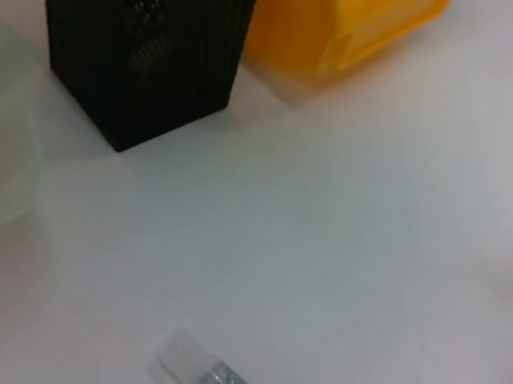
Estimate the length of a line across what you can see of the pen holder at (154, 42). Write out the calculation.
True span ≈ 10.1 cm
Edges: (49, 52), (241, 52)
Apparent span = 241 - 49 = 192 px
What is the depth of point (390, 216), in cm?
28.3
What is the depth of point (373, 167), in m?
0.302
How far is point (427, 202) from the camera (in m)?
0.294
